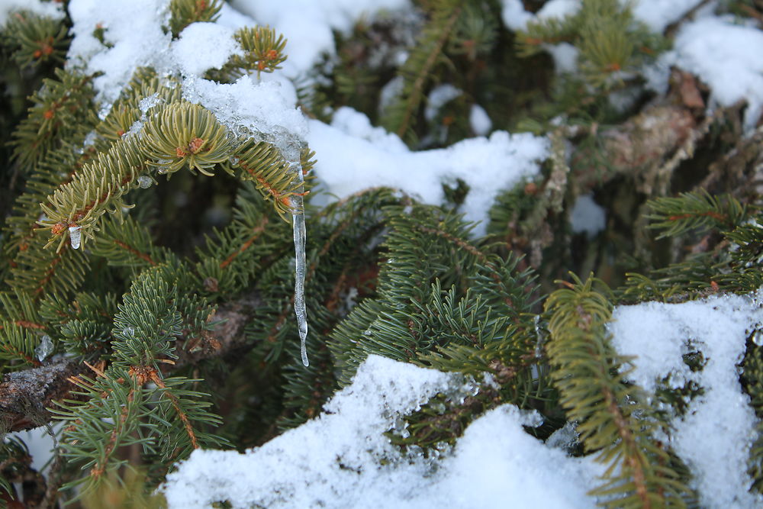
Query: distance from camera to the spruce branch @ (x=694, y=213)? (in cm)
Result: 43.7cm.
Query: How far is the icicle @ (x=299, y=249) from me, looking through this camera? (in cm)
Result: 40.6cm.
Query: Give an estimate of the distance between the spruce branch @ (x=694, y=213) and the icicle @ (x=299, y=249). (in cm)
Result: 23.5cm.
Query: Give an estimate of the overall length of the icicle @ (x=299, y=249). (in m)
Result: 0.122m.
